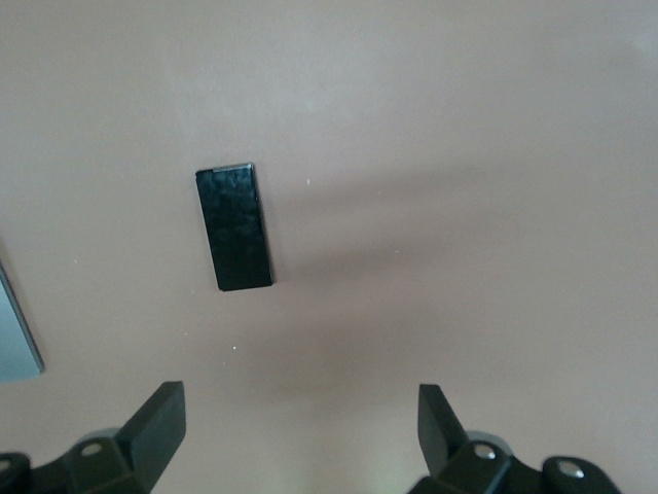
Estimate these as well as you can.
- Seen from my wrist camera, is the phone at (227, 187) above or below my line, and how far? (in cm) Number only. Count up as positive.
= 9.6
- What lateral correction lines the TCP up with the phone at (227, 187)? (in cm) Number only. Positive means right.
= -11.3
- how far in front of the tool tip is the phone at (227, 187), along the approach
(in cm) Number only.
= 33.5
